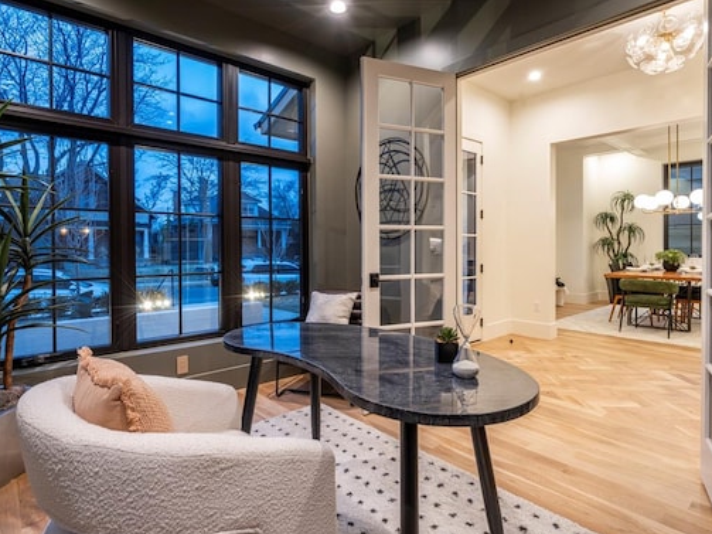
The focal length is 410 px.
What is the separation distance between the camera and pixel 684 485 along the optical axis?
1993 mm

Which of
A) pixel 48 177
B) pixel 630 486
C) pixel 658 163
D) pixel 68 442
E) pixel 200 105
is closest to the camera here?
pixel 68 442

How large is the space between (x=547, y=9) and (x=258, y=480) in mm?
2966

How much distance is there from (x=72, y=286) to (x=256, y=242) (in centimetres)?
136

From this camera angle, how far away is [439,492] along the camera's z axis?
1.90 meters

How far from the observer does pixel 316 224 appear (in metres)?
3.73

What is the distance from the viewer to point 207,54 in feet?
10.2

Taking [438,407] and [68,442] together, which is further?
[438,407]

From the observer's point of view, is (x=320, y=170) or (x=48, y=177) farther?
(x=320, y=170)

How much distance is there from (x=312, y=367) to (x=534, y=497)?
1.26 meters

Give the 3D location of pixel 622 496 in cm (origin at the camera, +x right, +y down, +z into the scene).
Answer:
(120, 103, 190)

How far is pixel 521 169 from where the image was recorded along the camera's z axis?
5.18 m

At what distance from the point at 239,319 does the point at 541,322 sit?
143 inches

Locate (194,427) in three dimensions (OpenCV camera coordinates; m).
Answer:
(-0.57, 0.56, 1.44)

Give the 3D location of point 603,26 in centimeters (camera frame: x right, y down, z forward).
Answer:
(142, -138, 232)

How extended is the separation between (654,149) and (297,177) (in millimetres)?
7077

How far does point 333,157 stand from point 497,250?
8.20 ft

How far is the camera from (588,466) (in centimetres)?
216

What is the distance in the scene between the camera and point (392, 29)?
339cm

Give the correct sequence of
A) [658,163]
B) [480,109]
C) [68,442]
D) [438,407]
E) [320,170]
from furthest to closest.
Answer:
1. [658,163]
2. [480,109]
3. [320,170]
4. [438,407]
5. [68,442]

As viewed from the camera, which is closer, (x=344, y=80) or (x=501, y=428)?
(x=501, y=428)

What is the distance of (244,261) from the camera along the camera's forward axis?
3.42m

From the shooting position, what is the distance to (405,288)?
2.95 metres
